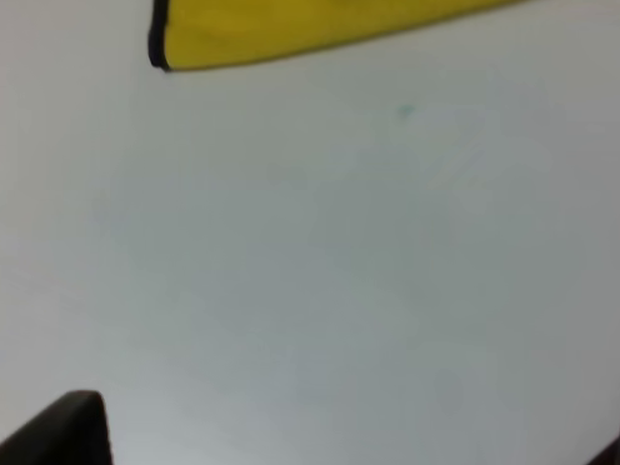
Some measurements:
is the point at (86,255) closer than 40 in to the camera
Yep
Estimate how far the point at (443,250) lies from the point at (554,126) in the physical scene. A rough figure will do.
Around 3 in
I'd like the distance from the camera to the point at (250,446). A rough figure will do.
Around 14 in
Where along the depth axis is the point at (443,250), counting from the camera? A rough figure will do.
Around 15 in
Now find how far the point at (86,255) is from the point at (250,446). A rough figure will do.
Around 6 in
Depth estimate for the point at (534,333), please. A rough figure will do.
Around 13 in
Compute the depth of the point at (280,431) in camera coordinates. A rough figure will do.
Around 14 in
